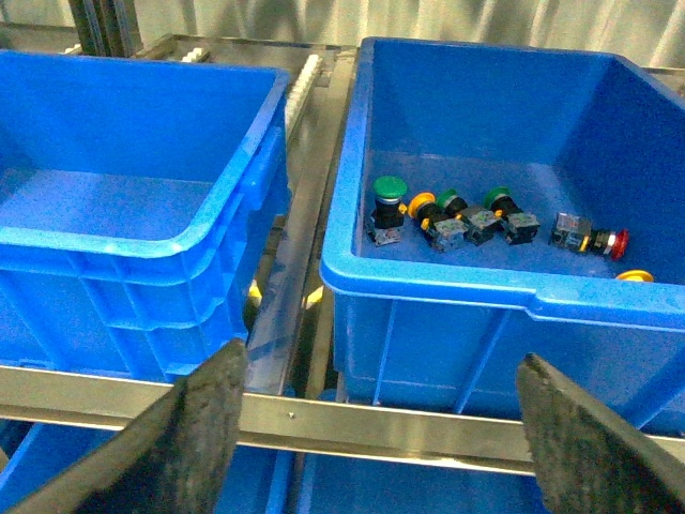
Tell me how far into the scene the red button @ (x=609, y=243) sits, measured from the camera.
A) 12 centimetres
B) 25 centimetres
C) 6 centimetres
D) 51 centimetres
Answer: D) 51 centimetres
Check whether the distance from the camera to the steel crossbar @ (x=376, y=423) exceeds 20 centimetres.
A) Yes
B) No
Answer: A) Yes
How far away does the spot at pixel (x=478, y=182) sit from the point where this was shot?
A) 132 centimetres
B) 65 centimetres
Answer: B) 65 centimetres
Is the spot at pixel (x=622, y=404) more than 18 centimetres from where the picture was taken?
A) Yes
B) No
Answer: A) Yes
Quick check: how far is the spot at pixel (x=301, y=59) from the steel crossbar @ (x=376, y=423)?
A) 175 centimetres
B) 92 centimetres
C) 332 centimetres
D) 631 centimetres
Answer: B) 92 centimetres
how far away is the red button @ (x=609, y=243) from the spot at pixel (x=267, y=358)
A) 25 centimetres
B) 42 centimetres
Answer: B) 42 centimetres
In this image, is the spot at pixel (x=306, y=97) over 55 centimetres away from the camera?
A) No
B) Yes
Answer: B) Yes
